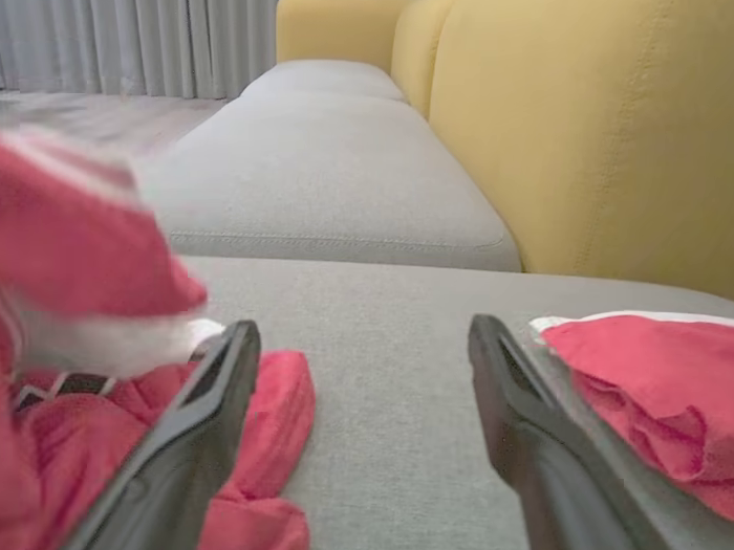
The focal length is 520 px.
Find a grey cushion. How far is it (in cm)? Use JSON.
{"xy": [316, 177], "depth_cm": 72.7}
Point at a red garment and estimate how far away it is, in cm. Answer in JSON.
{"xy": [720, 402], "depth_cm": 22.4}
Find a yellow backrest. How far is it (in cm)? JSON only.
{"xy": [665, 70], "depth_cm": 49.8}
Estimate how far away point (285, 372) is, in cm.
25.8
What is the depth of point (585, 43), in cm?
58.0
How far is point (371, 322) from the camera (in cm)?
35.5
